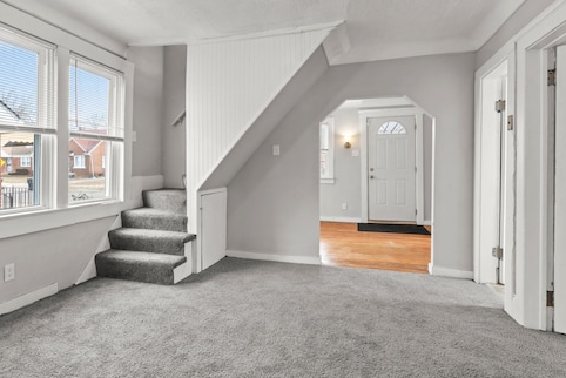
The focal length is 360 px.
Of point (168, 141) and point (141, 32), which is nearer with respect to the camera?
point (141, 32)

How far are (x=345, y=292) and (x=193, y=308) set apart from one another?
1282 millimetres

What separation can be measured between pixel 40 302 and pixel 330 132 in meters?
5.82

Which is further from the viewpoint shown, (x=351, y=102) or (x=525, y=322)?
(x=351, y=102)

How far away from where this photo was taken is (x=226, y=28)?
309cm

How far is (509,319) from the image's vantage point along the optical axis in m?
2.73

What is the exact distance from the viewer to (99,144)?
131 inches

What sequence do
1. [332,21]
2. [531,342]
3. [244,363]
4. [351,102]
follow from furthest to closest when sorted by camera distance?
[351,102] → [332,21] → [531,342] → [244,363]

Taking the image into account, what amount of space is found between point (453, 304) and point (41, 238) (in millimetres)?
3242

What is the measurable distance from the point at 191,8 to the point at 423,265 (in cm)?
348

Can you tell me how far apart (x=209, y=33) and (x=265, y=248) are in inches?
92.7

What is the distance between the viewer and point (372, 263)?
13.7 ft

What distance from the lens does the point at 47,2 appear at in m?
2.46

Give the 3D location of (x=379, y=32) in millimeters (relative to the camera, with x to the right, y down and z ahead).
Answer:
(883, -1452, 3323)

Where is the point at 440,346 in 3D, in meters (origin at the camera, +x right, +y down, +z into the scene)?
(0.92, 0.92, 2.29)

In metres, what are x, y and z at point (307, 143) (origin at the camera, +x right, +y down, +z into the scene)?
(0.25, -0.50, 3.94)

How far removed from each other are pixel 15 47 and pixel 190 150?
1.63 metres

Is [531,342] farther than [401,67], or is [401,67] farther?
[401,67]

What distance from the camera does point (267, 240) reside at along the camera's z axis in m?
4.10

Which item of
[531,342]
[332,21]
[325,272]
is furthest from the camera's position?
[325,272]

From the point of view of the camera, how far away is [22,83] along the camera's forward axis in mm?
2460

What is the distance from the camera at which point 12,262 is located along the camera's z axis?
7.88ft

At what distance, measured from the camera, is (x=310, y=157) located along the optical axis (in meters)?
3.95
